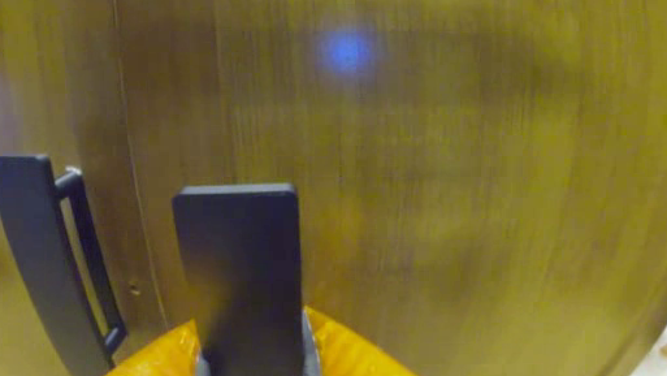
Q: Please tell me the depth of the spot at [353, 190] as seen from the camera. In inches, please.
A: About 5.8 inches from the camera.
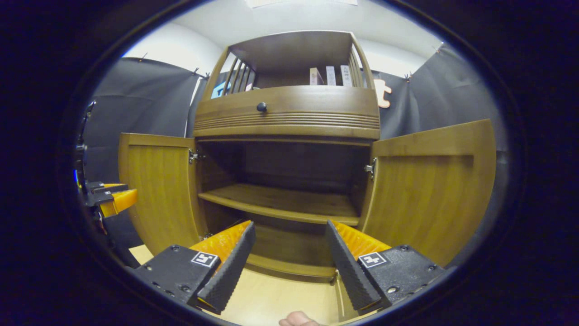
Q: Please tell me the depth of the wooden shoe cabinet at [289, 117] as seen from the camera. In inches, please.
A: About 12.6 inches from the camera.
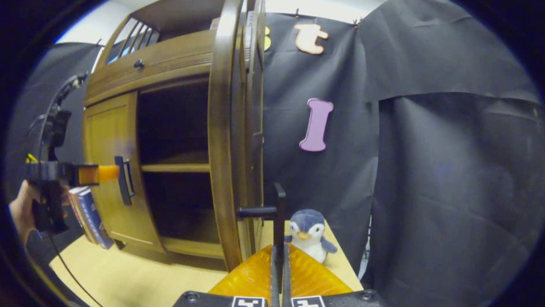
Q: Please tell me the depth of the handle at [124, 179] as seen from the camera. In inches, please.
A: About 13.4 inches from the camera.
